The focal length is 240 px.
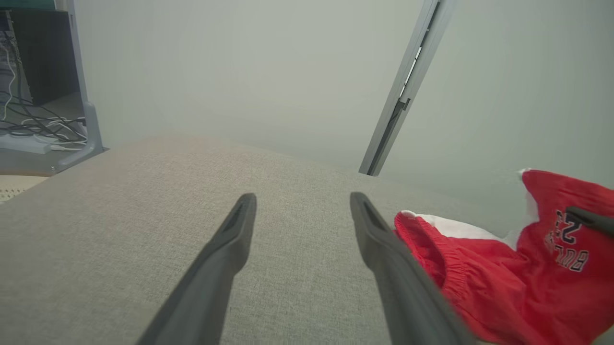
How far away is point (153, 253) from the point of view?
21.3 centimetres

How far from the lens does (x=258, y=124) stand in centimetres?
74.6

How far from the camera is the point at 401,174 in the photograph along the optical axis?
78.2 centimetres

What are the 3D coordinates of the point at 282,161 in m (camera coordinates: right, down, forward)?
(-0.047, -0.041, 0.439)

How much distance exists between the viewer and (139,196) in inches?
10.65

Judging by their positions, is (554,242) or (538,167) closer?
(554,242)

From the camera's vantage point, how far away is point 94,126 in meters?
0.807

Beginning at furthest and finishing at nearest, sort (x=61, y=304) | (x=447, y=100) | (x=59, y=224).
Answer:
(x=447, y=100) > (x=59, y=224) > (x=61, y=304)

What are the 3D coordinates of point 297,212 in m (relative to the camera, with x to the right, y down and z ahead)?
(-0.013, 0.037, 0.301)

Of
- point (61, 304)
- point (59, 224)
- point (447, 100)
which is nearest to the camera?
point (61, 304)

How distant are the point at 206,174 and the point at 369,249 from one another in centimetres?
30.8

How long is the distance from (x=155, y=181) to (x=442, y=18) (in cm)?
72.9

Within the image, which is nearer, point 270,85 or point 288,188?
point 288,188

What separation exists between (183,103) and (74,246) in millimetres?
645

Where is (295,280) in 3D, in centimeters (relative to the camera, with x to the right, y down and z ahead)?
(-1.1, 9.0, 21.9)

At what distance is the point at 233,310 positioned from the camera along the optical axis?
0.610 ft

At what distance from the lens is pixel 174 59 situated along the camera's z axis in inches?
26.67

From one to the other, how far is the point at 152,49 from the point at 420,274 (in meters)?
0.879

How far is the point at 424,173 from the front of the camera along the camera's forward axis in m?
0.770

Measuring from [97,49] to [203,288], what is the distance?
0.973 meters

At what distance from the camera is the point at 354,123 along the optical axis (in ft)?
2.341

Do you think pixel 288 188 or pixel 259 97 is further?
pixel 259 97

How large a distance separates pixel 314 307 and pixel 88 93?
100.5cm
